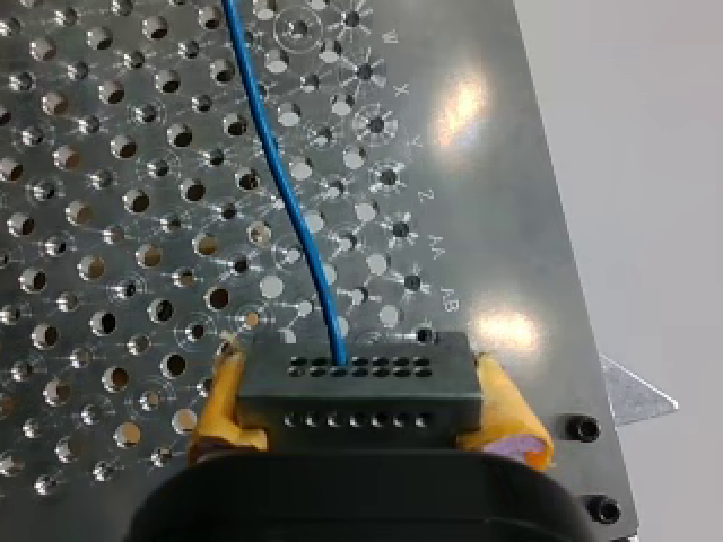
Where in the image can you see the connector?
(360, 380)

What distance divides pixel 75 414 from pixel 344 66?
0.515 feet

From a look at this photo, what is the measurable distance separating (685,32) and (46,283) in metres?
0.265

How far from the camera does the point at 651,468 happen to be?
0.270m

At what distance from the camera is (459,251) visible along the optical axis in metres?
0.252

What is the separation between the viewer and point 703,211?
279 mm

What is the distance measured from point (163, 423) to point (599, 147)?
19.8 centimetres

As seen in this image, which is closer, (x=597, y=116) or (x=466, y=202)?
(x=466, y=202)

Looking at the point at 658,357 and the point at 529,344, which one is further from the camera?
the point at 658,357

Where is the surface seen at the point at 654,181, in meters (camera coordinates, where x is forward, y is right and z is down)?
(0.277, 0.117, -0.036)

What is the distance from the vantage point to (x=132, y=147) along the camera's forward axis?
24.8cm

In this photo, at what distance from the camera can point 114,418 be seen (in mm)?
235

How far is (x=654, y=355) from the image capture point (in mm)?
273

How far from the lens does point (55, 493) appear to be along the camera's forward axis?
0.231m

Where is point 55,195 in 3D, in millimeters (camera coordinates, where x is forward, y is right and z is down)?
(239, -108, -27)

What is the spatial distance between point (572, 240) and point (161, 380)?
6.55 inches

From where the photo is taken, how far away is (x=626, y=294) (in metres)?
0.274
